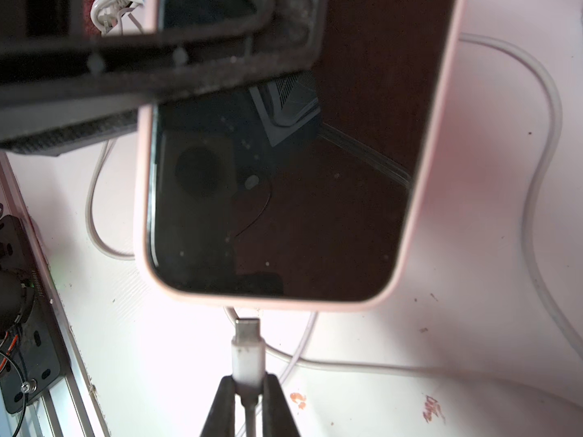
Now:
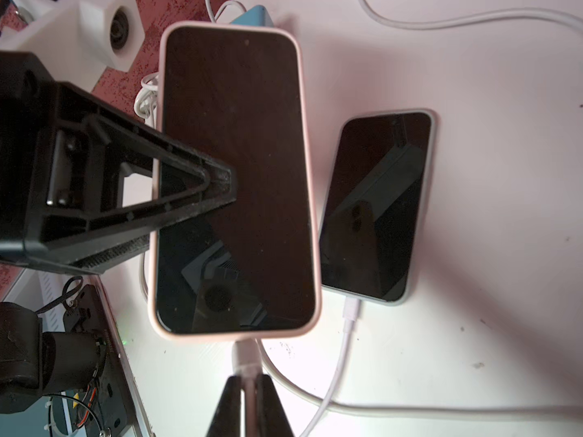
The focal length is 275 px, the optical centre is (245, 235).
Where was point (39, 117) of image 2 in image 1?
moved
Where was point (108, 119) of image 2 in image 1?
moved
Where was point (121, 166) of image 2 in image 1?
moved
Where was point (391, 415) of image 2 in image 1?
[348, 369]
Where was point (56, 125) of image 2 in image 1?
moved
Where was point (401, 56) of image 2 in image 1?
hidden
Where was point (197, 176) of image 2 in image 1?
moved
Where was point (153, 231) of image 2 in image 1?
moved
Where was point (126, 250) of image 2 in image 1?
moved
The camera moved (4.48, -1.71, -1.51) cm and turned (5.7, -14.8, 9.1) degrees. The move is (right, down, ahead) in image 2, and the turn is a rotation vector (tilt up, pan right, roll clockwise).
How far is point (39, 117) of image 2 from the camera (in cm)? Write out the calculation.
Same point in image 1: it moved, so can't triangulate
Depth by eye ≈ 10.1 cm
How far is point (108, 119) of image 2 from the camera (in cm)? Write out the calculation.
Same point in image 1: it moved, so can't triangulate
Depth by eye ≈ 11.5 cm
